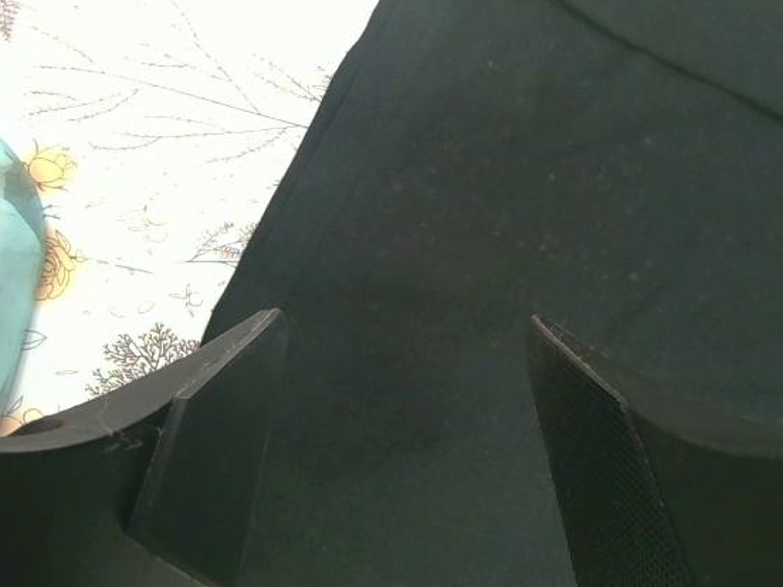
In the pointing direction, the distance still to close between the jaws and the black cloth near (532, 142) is 0.094 metres.
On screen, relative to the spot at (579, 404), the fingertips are higher.
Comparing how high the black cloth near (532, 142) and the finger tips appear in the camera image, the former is higher.
